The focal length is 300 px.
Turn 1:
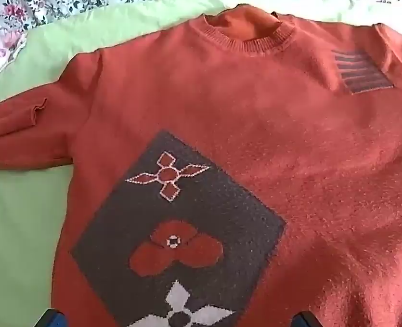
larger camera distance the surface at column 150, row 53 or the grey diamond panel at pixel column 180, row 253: The surface at column 150, row 53
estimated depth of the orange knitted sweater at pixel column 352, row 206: 22.7 cm
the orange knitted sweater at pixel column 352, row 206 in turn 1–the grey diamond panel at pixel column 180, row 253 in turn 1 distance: 14.8 cm
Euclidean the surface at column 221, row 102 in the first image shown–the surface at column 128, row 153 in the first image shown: 11.7 cm
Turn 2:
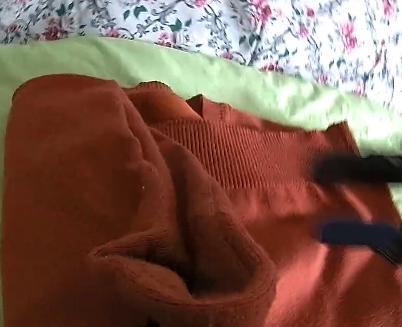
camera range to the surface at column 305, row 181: 27.4 cm
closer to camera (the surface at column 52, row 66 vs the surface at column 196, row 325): The surface at column 196, row 325
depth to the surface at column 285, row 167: 27.6 cm
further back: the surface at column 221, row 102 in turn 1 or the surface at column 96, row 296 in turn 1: The surface at column 221, row 102 in turn 1
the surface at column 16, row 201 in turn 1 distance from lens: 27.3 cm
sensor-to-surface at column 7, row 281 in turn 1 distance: 21.0 cm
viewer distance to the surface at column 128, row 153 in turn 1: 28.5 cm
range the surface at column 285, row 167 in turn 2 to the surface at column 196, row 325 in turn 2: 22.9 cm
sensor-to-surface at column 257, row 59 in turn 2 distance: 39.1 cm
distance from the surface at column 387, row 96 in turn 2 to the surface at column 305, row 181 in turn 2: 31.4 cm
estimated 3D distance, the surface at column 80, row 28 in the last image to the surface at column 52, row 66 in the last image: 7.1 cm
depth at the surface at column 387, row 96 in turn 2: 43.9 cm
